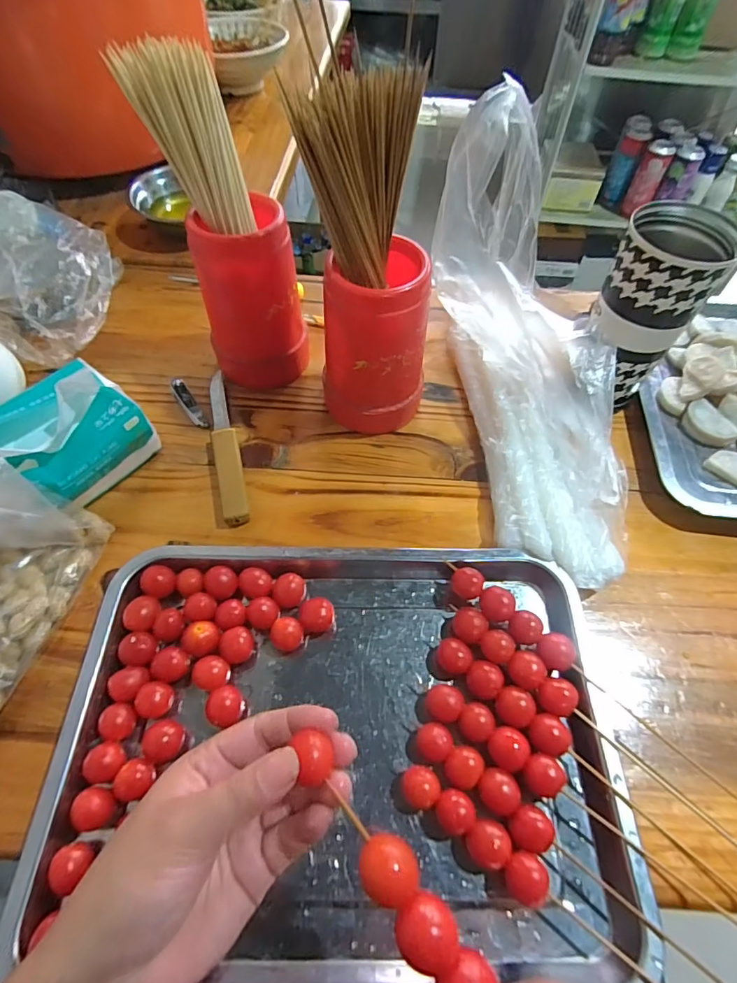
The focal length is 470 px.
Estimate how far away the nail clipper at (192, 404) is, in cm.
46.8
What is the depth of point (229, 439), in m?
0.432
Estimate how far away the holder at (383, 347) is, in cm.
41.4
